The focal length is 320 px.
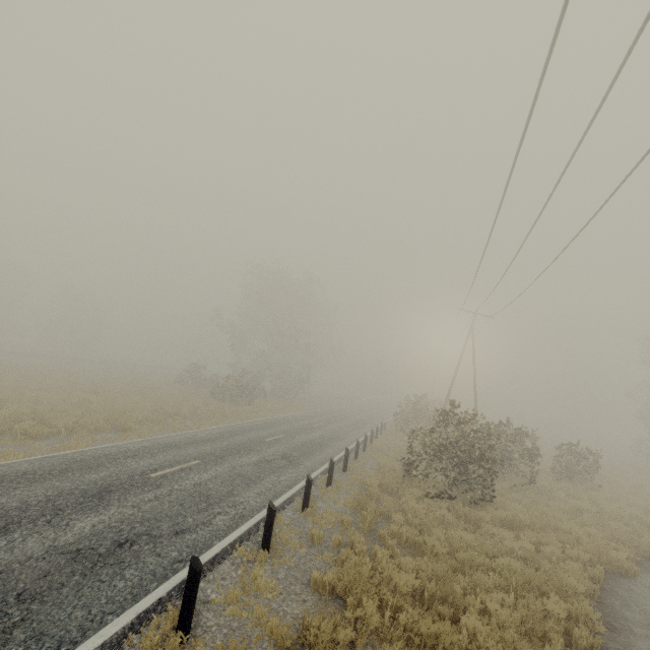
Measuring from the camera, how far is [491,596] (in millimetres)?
6645

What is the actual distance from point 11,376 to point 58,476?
21.8 meters

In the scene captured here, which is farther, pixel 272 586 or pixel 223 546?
pixel 223 546

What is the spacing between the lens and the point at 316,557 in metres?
7.18

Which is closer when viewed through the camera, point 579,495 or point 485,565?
point 485,565

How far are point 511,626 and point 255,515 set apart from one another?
5.83m

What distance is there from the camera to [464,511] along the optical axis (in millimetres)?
10789

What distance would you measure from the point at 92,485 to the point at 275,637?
6.26 m

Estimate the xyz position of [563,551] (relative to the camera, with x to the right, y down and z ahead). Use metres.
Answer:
(7.36, 7.01, 10.04)

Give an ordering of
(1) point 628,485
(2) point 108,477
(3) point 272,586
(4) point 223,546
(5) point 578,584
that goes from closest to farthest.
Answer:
1. (3) point 272,586
2. (4) point 223,546
3. (5) point 578,584
4. (2) point 108,477
5. (1) point 628,485

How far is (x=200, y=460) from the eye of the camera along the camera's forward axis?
38.4 ft

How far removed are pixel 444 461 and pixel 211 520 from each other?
858 cm

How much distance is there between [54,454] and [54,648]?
8267 millimetres

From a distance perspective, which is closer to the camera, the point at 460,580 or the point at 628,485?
the point at 460,580

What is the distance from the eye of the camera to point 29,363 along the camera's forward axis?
33.5 metres

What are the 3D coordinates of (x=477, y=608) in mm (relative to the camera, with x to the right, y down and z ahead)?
(3007, 5585, 6395)

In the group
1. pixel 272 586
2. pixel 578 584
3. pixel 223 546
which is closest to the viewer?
pixel 272 586

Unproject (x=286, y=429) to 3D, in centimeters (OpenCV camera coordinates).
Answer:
(-242, 662, 2066)
